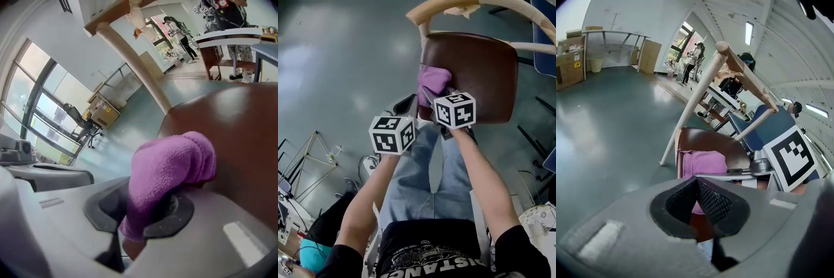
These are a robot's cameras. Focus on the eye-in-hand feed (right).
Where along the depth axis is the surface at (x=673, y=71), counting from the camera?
The range from the camera to the surface at (x=673, y=71) is 90.4 inches.
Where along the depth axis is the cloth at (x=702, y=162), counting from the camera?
The range from the camera to the cloth at (x=702, y=162) is 6.4 inches.
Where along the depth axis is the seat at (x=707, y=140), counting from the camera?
The range from the camera to the seat at (x=707, y=140) is 11.6 inches.
